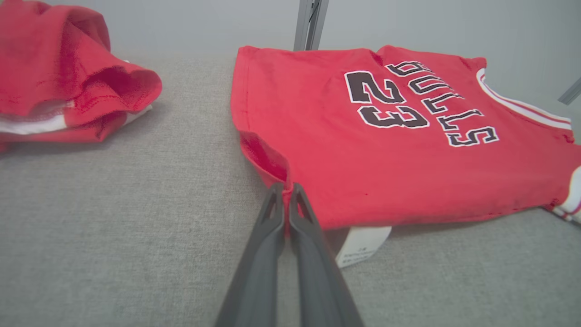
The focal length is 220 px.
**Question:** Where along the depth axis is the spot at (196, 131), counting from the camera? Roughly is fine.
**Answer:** 8 inches

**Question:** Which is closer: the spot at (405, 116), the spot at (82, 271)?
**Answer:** the spot at (82, 271)

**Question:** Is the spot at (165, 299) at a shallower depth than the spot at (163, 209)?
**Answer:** yes

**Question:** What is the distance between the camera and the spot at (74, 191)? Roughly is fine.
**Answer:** 6 inches

